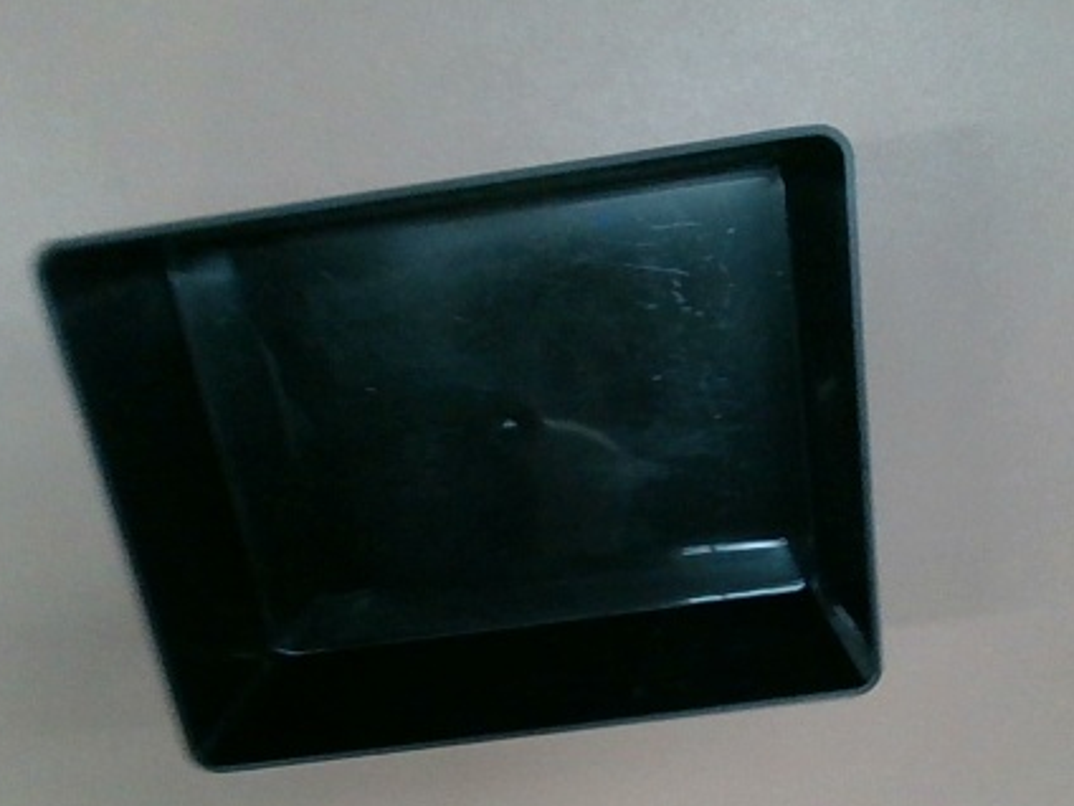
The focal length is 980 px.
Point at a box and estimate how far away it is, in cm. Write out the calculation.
Position in the image: (847, 422)
Edges: (111, 508), (864, 406)
Apparent size = sqrt((864 - 111)**2 + (508 - 406)**2) = 760 px
Actual size ~ 32.3 cm
Depth = focal length * actual size / apparent size = 980 * 32.3 / 760 = 41.6 cm
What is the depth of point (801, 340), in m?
0.474
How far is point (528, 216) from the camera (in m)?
0.457
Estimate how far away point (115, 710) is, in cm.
55.7
